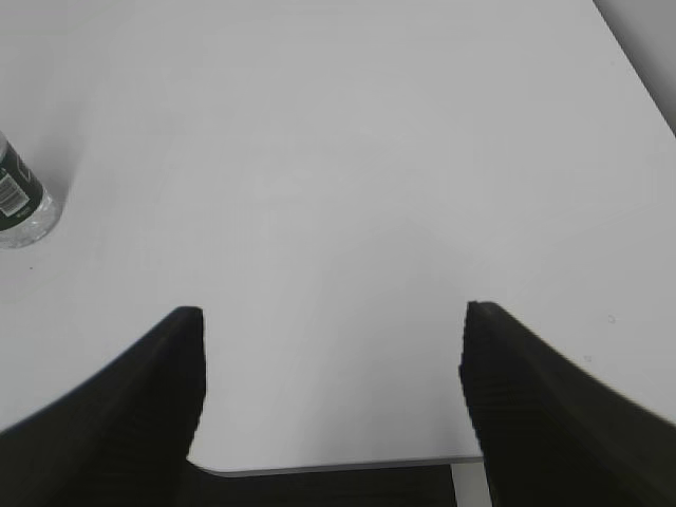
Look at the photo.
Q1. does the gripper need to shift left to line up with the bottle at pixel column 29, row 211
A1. yes

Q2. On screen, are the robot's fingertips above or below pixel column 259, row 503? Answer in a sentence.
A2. The robot's fingertips appear above pixel column 259, row 503 in the photo.

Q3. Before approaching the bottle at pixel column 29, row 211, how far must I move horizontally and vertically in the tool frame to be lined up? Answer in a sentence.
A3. To center the bottle at pixel column 29, row 211 on the tool axis, the gripper moves 232 millimetres to the left and 78 millimetres down.

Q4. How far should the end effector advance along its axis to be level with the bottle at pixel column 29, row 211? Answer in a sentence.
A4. Along where the gripper points, the separation between its tips and the bottle at pixel column 29, row 211 is 282 millimetres.

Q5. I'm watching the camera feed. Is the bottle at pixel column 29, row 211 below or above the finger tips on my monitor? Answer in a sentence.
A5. The bottle at pixel column 29, row 211 appears above the finger tips in the image.

